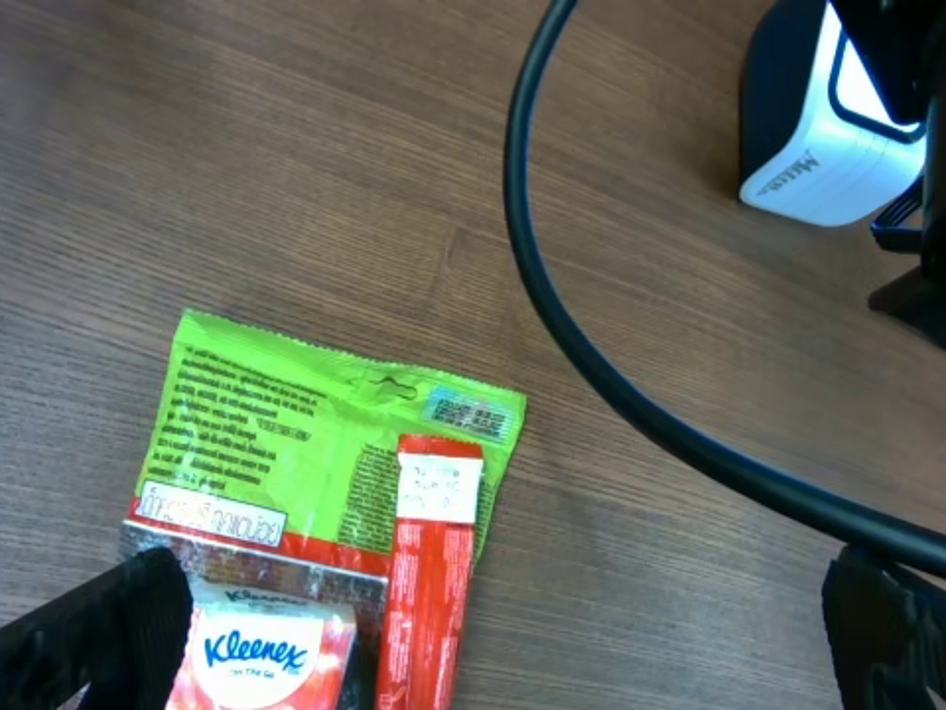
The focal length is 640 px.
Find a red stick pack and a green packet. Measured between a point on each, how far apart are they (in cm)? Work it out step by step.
Red stick pack: at (440, 462), depth ≈ 24.6 cm
Green packet: at (269, 474), depth ≈ 22.8 cm
Difference in the image plane ≈ 5.9 cm
Depth difference = 24.6 - 22.8 = 1.8 cm
Distance = √(difference in the image plane² + depth difference²) = √(5.9² + 1.8²) = 6.2 cm
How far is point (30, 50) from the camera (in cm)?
24.4
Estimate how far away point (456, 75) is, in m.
0.313
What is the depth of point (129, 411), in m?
0.235
